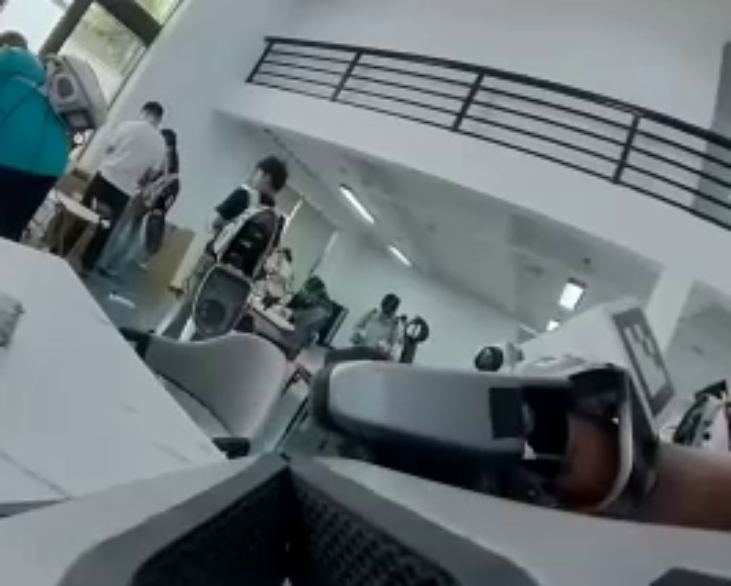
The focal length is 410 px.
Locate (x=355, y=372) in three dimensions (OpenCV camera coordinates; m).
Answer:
(-0.003, 0.027, 0.139)

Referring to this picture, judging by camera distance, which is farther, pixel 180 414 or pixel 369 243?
pixel 369 243

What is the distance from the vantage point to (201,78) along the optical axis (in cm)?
453.1

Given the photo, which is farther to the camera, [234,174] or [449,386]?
[234,174]

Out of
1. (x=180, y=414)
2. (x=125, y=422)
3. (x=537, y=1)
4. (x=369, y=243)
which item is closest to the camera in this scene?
(x=125, y=422)

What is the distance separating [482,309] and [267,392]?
198.97 inches

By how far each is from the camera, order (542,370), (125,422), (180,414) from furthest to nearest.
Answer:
1. (180,414)
2. (125,422)
3. (542,370)

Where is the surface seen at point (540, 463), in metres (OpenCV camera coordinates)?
(0.068, 0.065, 0.155)

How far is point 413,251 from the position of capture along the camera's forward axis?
6042 mm

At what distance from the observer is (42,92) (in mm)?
1292

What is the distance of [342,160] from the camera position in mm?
5034

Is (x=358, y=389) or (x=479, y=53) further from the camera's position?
(x=479, y=53)

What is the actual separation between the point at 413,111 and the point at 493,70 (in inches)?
35.12

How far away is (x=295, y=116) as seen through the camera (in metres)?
4.583

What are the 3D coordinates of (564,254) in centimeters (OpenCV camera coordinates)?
(205.2, -36.5, 418.2)

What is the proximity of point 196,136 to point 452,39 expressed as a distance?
3.339m

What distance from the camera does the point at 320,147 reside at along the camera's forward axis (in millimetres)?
4703

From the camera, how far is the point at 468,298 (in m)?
5.891

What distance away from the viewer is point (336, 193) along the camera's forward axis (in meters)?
5.992

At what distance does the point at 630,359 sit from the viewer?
6.91 inches

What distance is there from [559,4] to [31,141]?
466.4 centimetres

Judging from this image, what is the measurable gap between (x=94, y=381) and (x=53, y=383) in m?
0.073

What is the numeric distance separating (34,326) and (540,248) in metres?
4.566
